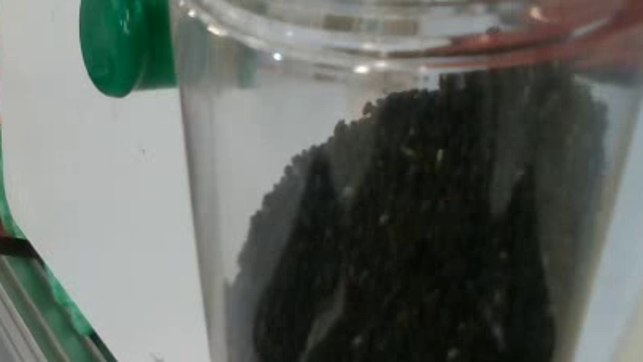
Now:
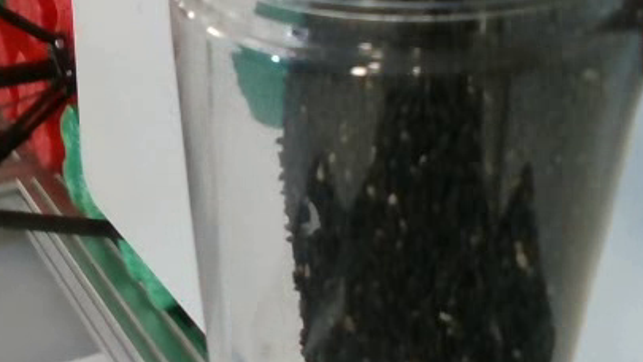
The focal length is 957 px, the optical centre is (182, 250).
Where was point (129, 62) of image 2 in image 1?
[46, 77]
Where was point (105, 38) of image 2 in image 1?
[25, 53]
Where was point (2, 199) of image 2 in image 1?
out of view
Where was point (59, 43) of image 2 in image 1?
out of view
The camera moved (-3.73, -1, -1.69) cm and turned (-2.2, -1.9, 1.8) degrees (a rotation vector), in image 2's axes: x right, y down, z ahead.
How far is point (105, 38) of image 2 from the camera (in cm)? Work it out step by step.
In image 1: (25, 53)
Lens distortion: small
Without the rotation = (25, 53) rotated by (2.2, 1.9, -1.8) degrees = (50, 20)
Disparity in x = 50 − 105 = -55 px
Pixels from centre = 50 − 182 = -132 px
Depth = (focal length × move right − pixels from centre × move ahead) ÷ disparity = (957 × (-3.73) − (-132) × (-1.69)) ÷ (-55) = (-3569.61 − 223.08) ÷ (-55) = -3792.69 ÷ (-55) = 69.0 cm
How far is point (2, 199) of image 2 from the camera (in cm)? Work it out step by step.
In image 1: out of view, so can't triangulate
Depth ≈ 112.9 cm
